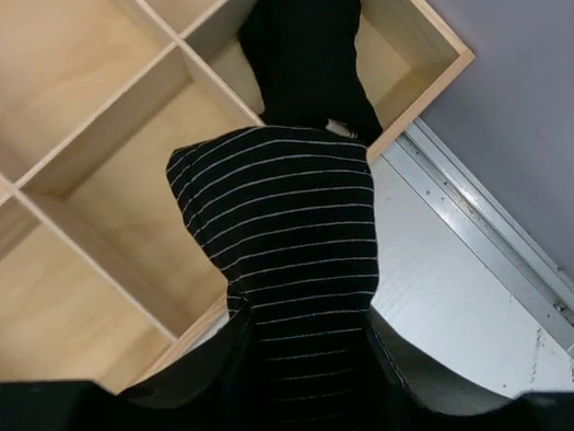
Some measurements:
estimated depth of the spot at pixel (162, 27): 228 mm
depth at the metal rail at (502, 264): 297 mm
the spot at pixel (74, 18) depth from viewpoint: 266 mm
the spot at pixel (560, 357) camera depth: 283 mm
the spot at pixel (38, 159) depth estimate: 261 mm
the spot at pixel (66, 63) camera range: 264 mm
